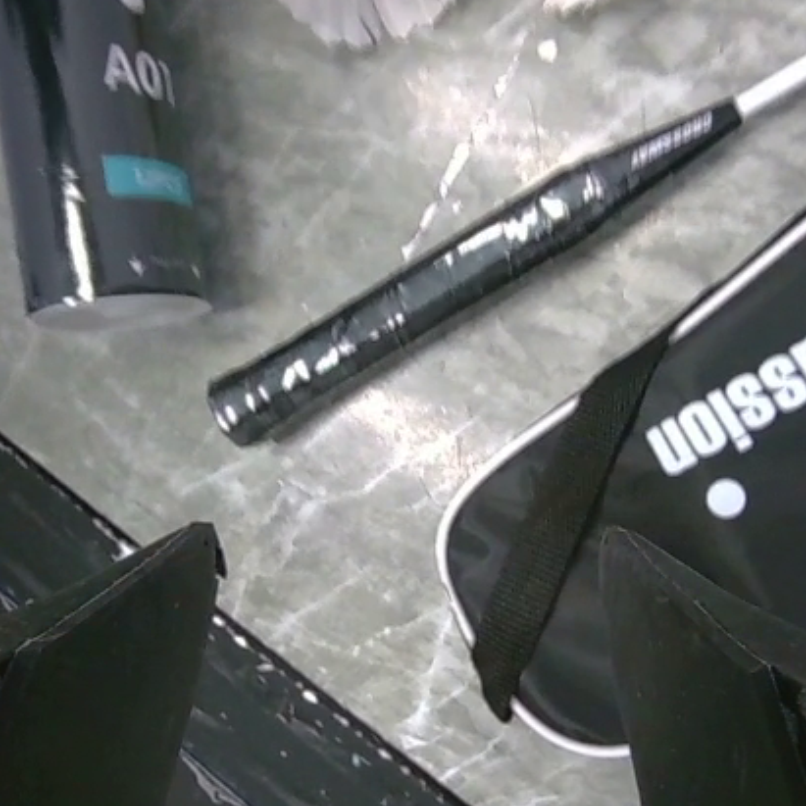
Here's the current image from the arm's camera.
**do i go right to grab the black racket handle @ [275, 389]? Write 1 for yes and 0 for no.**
0

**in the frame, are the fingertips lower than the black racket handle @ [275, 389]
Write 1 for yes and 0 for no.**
1.

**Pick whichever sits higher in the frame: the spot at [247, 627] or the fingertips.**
The fingertips.

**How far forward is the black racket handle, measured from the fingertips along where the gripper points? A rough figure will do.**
12 centimetres.

